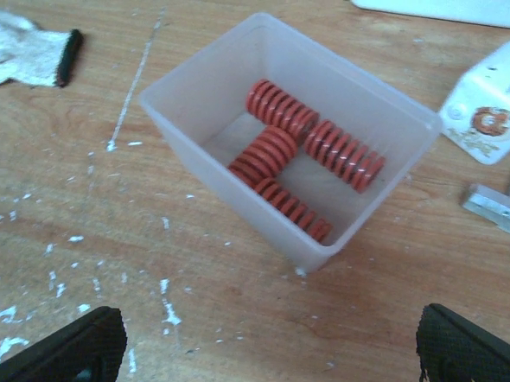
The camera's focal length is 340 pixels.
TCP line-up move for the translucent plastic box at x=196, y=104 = 5.3cm left and 3.1cm up
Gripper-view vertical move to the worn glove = Up
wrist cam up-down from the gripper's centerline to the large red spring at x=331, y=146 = 0.4cm up
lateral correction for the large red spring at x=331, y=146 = Right
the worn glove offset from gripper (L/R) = 21.4cm left
